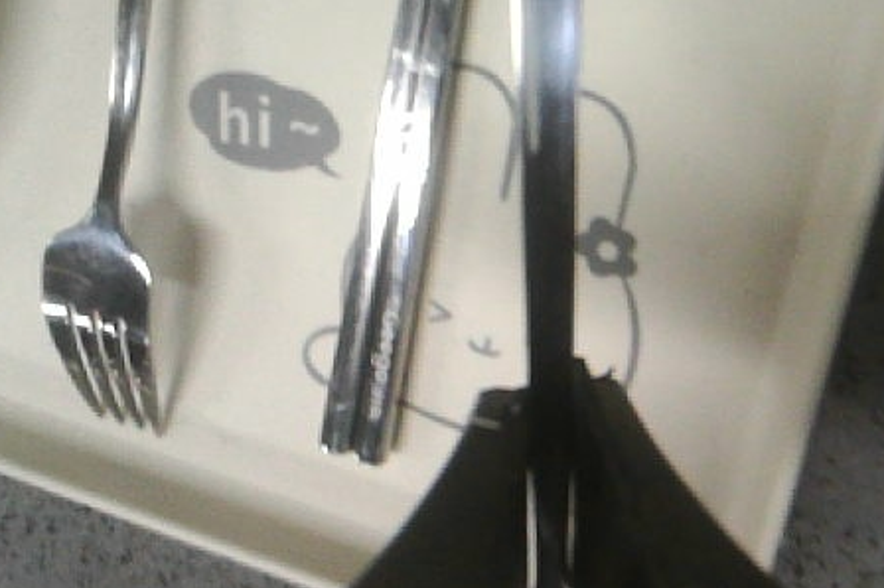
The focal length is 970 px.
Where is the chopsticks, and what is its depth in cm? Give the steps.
Pixel: (417, 101)
Edge pixels: (382, 95), (452, 107)
Size in the image = √((452 - 382)² + (107 - 95)²) = 71 px
Actual size ≈ 1.4 cm
Depth = focal length · actual size / size in the image = 970 · 1.4 / 71 = 19.1 cm
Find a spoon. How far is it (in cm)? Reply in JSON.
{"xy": [549, 40], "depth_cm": 9.4}
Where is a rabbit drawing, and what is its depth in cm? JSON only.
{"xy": [592, 249], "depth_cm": 18.2}
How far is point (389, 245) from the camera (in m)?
0.19
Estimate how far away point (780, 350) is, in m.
0.17
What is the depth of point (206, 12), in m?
0.19
